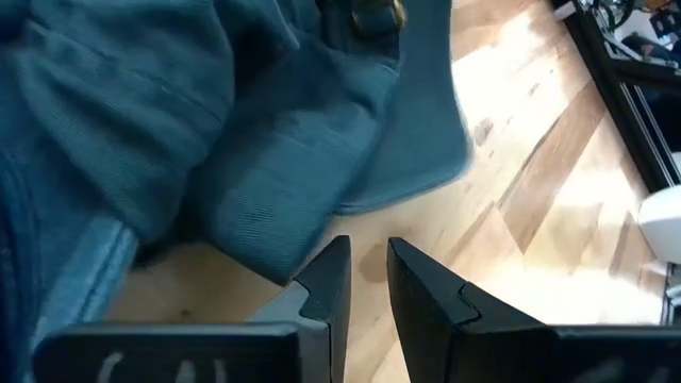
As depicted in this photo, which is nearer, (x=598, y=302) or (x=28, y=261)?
(x=28, y=261)

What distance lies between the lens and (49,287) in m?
0.07

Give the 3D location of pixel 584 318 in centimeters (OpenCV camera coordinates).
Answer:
(18.4, 9.4, 25.9)

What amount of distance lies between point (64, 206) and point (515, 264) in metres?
0.23

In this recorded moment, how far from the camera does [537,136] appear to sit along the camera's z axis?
0.29 m

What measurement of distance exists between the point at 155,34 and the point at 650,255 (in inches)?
19.84

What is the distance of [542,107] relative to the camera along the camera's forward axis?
0.31m

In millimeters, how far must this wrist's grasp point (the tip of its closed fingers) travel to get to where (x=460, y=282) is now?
38

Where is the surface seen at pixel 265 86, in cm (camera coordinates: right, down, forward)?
(-2.7, -3.8, 12.1)

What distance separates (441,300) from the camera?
0.218ft

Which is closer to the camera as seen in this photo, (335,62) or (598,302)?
(335,62)

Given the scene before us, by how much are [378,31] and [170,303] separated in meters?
0.13

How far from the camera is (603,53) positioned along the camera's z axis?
0.40 metres

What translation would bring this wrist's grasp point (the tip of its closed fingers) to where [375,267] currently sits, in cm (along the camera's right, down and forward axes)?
(0.5, 1.5, 4.9)

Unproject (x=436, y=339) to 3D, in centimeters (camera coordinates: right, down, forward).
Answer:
(1.9, 2.9, 6.8)

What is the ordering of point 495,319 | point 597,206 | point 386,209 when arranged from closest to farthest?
point 495,319 → point 386,209 → point 597,206

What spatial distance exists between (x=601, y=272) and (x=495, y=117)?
0.568ft

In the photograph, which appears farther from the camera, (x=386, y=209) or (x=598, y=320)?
(x=598, y=320)

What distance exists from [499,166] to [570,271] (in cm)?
10.7

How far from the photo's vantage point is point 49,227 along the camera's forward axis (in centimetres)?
6.9

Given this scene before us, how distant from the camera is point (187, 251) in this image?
0.11 meters

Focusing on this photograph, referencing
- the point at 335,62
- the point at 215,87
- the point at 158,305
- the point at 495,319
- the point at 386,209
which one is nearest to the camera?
the point at 495,319

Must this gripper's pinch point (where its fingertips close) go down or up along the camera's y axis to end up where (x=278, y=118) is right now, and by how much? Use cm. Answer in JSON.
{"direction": "up", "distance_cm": 4.4}

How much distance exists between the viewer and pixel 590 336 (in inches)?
1.38

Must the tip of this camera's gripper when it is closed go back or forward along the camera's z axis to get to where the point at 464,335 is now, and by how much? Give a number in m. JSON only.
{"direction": "back", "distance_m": 0.053}

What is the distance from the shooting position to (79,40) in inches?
2.61
